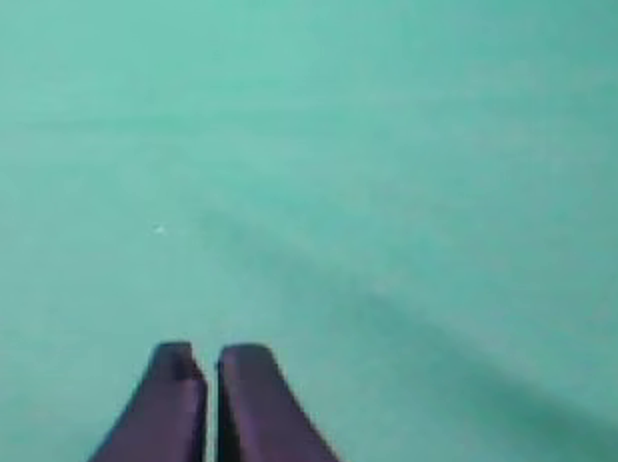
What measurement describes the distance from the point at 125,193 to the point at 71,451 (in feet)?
0.350

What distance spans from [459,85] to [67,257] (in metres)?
0.175

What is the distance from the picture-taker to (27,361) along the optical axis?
291 millimetres

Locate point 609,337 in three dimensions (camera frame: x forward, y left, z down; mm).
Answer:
(306, -87, 30)

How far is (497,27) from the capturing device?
1.417 ft

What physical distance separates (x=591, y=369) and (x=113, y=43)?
0.240 m

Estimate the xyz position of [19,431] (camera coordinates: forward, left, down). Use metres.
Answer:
(0.272, 0.080, 0.055)

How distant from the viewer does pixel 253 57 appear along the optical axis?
0.414 metres

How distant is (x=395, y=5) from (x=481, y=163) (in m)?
0.115

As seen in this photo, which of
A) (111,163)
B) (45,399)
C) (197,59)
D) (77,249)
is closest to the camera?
(45,399)

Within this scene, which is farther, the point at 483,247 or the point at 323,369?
the point at 483,247

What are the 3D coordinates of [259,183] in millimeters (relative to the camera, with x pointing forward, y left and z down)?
(354, 18, -17)

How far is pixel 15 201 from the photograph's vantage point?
34.3 cm

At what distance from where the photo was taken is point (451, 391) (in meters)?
0.289

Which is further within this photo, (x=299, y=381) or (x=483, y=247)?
(x=483, y=247)

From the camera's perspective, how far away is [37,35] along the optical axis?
42.8 cm

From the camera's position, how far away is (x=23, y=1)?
1.478 feet

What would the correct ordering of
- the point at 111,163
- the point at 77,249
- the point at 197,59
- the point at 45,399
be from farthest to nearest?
the point at 197,59 → the point at 111,163 → the point at 77,249 → the point at 45,399

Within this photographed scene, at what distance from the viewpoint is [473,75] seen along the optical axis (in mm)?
405

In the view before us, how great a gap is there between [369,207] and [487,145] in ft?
0.188

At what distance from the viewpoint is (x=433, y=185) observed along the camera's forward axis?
1.165 feet

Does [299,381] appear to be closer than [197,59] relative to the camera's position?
Yes

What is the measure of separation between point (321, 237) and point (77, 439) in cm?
10.7
